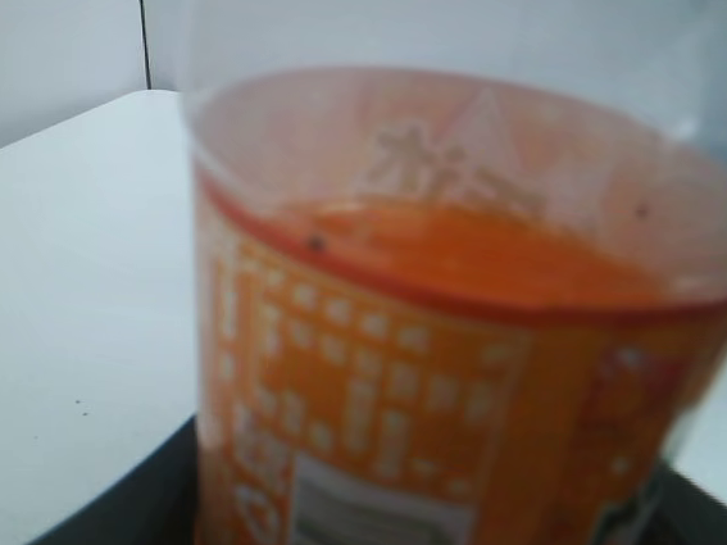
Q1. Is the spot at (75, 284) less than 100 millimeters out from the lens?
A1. no

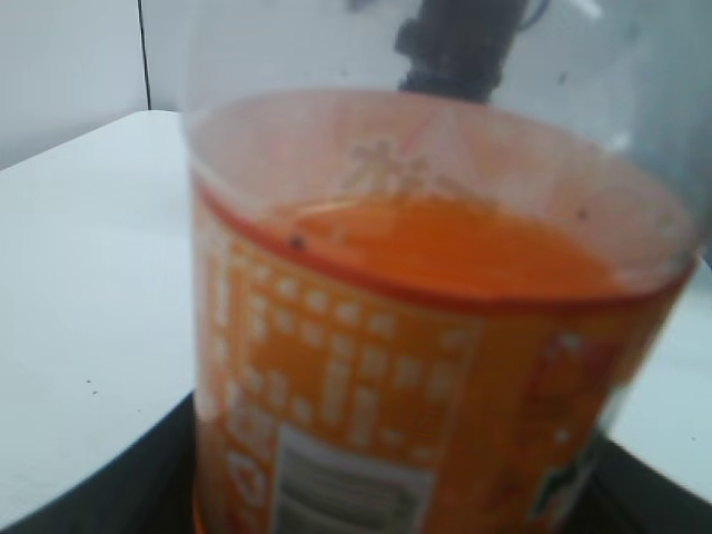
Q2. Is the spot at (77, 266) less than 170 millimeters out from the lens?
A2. no

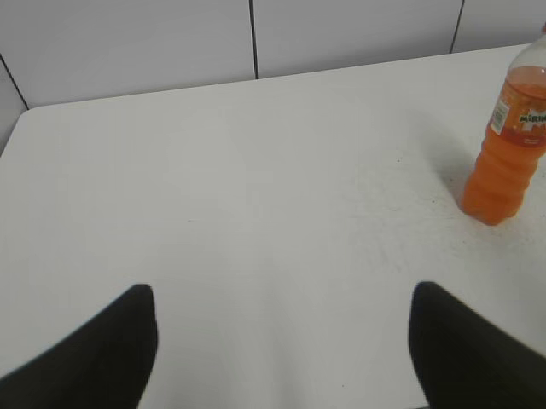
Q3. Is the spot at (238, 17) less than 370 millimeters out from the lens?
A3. no

